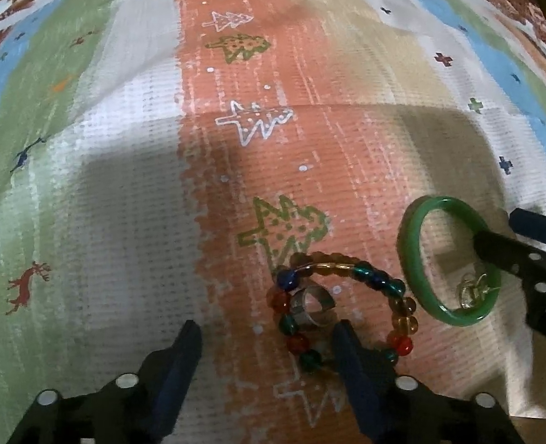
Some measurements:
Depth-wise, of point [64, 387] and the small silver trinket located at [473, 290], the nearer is point [64, 387].
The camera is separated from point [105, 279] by 4.4 in.
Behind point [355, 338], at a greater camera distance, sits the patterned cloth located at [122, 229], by 1.1 in.
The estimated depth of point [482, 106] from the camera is 7.4 in.
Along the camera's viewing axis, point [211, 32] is 7.4 in out.
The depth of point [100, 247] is 4.6 in.
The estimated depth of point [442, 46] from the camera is 8.6 in.
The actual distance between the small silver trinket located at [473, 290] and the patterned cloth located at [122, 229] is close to 7.3 in.
